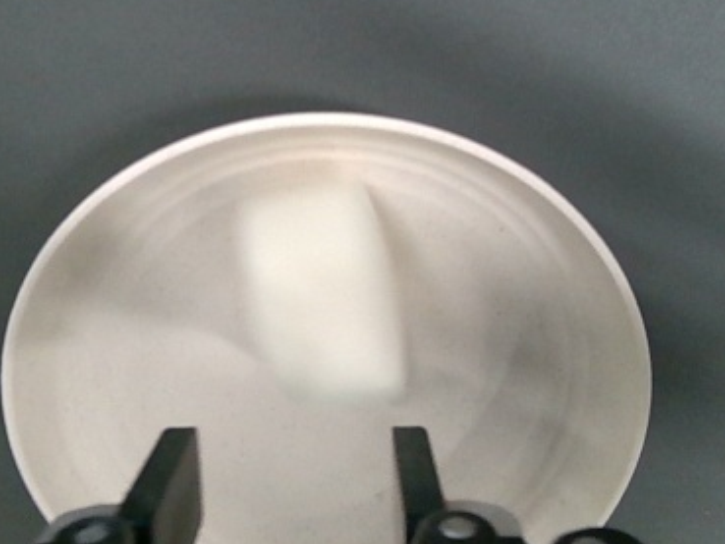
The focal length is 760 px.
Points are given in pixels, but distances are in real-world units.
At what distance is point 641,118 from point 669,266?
5.1 cm

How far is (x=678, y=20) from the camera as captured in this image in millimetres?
212

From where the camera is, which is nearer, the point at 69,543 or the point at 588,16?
the point at 69,543

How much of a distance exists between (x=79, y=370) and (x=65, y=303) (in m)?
0.025

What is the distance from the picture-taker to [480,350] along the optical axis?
24.7 centimetres

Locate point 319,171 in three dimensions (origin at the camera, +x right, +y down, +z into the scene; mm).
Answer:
(-13, -29, 219)

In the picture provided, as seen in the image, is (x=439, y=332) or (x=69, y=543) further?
(x=439, y=332)

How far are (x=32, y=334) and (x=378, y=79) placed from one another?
129 millimetres

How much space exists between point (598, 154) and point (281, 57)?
9.9 centimetres

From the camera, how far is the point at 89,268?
22.8 cm

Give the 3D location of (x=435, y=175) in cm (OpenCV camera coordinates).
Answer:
(2.1, -2.8, 22.1)

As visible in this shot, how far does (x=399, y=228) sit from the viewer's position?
22.8 centimetres

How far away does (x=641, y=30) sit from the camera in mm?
213

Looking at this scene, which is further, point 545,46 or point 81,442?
point 81,442

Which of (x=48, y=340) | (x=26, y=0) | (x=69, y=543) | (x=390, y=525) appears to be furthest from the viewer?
(x=390, y=525)

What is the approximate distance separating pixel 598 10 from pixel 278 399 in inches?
6.11

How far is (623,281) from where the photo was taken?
8.85 inches

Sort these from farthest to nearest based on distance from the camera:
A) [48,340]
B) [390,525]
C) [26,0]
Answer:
[390,525], [48,340], [26,0]

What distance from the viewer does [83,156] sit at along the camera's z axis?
8.95 inches

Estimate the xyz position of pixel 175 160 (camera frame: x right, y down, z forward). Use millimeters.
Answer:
(-51, -31, 207)

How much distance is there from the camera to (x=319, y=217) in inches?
8.87

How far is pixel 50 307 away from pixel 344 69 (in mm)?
113

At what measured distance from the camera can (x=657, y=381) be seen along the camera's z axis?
26.5 cm
